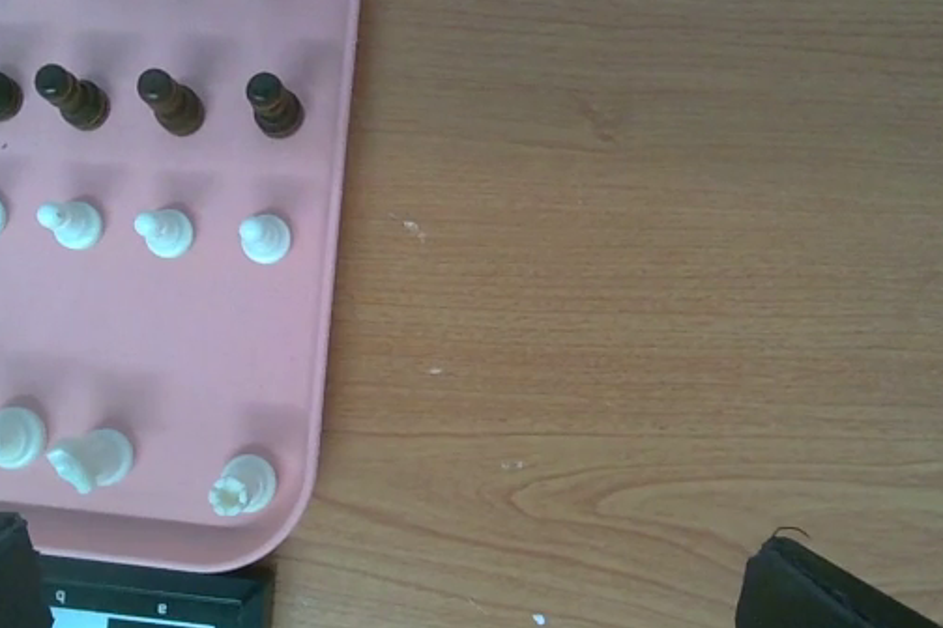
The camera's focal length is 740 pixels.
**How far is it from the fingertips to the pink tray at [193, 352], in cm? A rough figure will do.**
16 cm

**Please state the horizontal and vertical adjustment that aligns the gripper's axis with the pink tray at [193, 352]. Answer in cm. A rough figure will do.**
left: 7 cm, then down: 4 cm

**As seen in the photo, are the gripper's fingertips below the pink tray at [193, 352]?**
yes

